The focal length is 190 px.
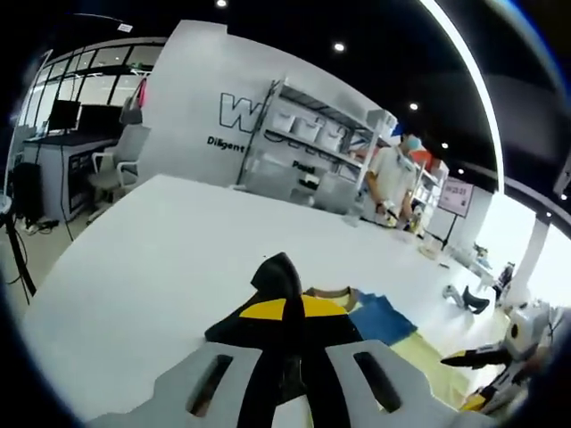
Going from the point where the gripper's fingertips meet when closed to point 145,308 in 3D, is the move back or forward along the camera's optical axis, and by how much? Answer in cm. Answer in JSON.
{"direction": "forward", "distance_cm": 7.4}

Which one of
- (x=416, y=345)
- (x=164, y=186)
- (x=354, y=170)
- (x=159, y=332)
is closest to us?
(x=159, y=332)

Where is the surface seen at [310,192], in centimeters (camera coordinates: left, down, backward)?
(-24.6, -26.5, -233.0)

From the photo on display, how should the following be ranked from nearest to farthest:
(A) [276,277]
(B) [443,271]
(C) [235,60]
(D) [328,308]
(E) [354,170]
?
(D) [328,308] → (A) [276,277] → (B) [443,271] → (C) [235,60] → (E) [354,170]

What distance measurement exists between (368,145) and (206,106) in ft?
8.753

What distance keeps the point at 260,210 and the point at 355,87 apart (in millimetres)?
3194

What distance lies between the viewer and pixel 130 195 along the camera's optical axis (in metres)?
0.484

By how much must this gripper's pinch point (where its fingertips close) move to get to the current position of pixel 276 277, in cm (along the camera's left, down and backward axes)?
(0.8, -0.1, -1.5)

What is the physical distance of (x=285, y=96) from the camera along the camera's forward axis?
2.270 m

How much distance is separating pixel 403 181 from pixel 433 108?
2.558 meters

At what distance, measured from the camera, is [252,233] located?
23.05 inches

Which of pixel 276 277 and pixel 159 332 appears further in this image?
pixel 159 332

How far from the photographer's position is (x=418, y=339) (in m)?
0.291

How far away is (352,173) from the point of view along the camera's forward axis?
3.217 meters

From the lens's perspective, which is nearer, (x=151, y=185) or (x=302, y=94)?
(x=151, y=185)

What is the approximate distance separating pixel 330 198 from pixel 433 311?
2020 millimetres

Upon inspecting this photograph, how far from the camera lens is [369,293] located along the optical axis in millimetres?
446

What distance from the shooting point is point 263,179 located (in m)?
1.976

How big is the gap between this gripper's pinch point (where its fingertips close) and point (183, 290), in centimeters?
25.0

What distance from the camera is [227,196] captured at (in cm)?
83.8

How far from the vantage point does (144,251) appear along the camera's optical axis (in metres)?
0.307

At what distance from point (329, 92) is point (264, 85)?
1076 mm

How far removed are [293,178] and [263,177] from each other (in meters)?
0.327

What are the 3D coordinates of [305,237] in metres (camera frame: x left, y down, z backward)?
(-0.057, 0.089, -0.701)

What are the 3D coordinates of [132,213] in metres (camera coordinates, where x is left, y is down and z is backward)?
(0.449, 0.000, -0.402)

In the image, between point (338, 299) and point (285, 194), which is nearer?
point (338, 299)

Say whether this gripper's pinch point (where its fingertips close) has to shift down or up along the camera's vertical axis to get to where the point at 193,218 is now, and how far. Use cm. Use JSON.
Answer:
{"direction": "up", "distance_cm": 3.4}
